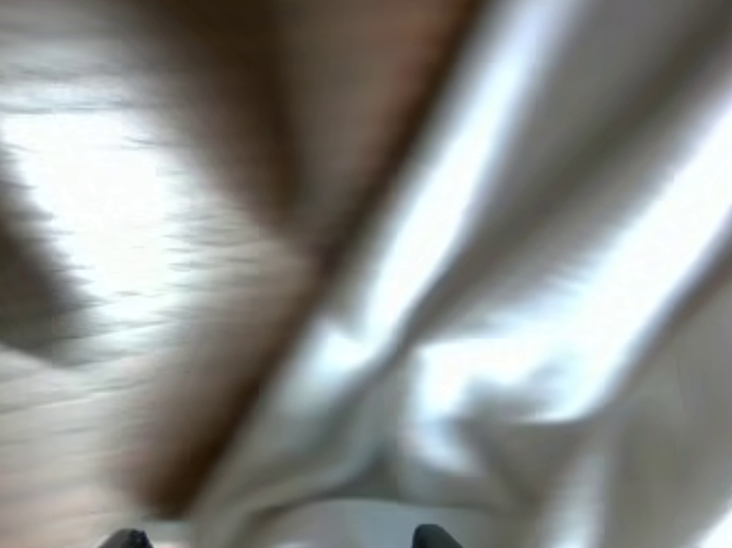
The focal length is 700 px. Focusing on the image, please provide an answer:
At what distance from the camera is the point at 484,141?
10.2 centimetres

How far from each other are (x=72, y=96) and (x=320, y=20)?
1.14 inches

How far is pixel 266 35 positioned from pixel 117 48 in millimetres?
17

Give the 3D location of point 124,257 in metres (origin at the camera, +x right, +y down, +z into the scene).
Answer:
(-0.032, -0.002, 0.089)

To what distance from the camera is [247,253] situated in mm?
99

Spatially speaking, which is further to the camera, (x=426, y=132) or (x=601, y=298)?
(x=601, y=298)

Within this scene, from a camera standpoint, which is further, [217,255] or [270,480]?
[270,480]

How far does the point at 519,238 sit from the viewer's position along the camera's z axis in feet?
0.38

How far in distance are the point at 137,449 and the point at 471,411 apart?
0.06 m

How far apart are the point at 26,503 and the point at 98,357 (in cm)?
3.7

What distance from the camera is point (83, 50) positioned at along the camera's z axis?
0.07 metres

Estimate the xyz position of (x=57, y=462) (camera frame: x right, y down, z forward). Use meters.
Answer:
(-0.051, 0.031, 0.109)

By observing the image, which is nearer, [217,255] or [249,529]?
[217,255]

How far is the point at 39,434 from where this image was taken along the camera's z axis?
0.339 feet

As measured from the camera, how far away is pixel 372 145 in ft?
0.32

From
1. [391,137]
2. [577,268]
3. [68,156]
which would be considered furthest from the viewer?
[577,268]

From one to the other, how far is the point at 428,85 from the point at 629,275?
55 mm

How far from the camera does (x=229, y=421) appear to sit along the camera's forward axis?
12.2 centimetres

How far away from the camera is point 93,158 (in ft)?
0.26

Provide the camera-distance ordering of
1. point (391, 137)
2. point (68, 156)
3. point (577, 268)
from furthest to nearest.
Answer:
point (577, 268) → point (391, 137) → point (68, 156)

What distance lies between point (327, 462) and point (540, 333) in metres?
0.04

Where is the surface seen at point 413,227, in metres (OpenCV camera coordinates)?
(0.007, -0.007, 0.107)

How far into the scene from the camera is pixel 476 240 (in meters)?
0.11
